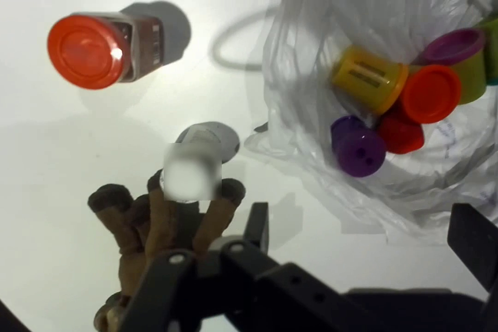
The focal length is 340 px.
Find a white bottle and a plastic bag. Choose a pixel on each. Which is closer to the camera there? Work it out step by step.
White bottle: pixel (191, 171), depth ≈ 27.2 cm
Plastic bag: pixel (478, 165), depth ≈ 34.3 cm
Compare the depths: 27.2 < 34.3
Closer to the camera: white bottle
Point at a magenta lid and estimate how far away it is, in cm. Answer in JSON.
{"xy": [458, 45], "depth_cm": 30.6}
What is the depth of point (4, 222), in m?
0.369
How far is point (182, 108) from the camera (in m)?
0.334
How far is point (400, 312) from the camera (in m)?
0.088
